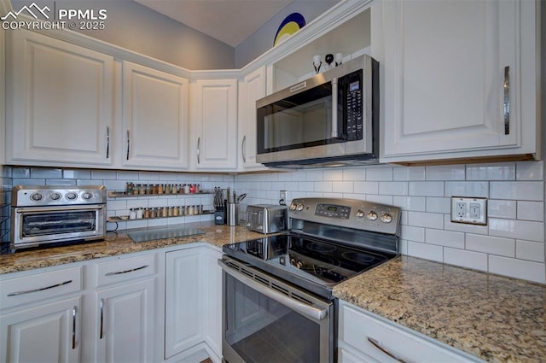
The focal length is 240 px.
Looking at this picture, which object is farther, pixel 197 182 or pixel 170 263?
pixel 197 182

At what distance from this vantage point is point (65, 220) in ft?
4.81

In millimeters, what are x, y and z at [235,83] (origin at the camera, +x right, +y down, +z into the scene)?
(-316, -835, 2021)

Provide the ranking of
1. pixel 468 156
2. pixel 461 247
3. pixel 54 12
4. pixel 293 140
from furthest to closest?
pixel 54 12 → pixel 293 140 → pixel 461 247 → pixel 468 156

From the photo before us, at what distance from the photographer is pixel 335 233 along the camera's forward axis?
1.54 meters

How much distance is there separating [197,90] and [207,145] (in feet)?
1.58

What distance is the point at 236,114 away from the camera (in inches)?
79.7

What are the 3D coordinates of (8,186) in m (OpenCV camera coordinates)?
(-1.67, 0.03, 1.50)

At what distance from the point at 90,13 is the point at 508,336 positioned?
2.90 m

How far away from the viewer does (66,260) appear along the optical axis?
1.23 m

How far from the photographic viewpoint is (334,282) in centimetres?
92

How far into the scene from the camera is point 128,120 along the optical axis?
5.70 feet

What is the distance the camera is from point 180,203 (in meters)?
2.28

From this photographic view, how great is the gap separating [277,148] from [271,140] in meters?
0.09

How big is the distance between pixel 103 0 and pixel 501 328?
2.96 m

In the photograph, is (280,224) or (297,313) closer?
(297,313)

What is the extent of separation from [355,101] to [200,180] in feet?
5.79

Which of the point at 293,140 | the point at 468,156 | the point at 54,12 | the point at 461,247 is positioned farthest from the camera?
the point at 54,12

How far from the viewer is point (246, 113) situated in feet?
6.34

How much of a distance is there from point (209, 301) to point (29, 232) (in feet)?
3.70

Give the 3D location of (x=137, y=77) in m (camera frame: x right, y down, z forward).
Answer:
(-1.01, -0.78, 1.78)

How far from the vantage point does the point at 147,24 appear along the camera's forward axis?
6.93 ft

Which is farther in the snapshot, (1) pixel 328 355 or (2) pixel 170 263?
(2) pixel 170 263
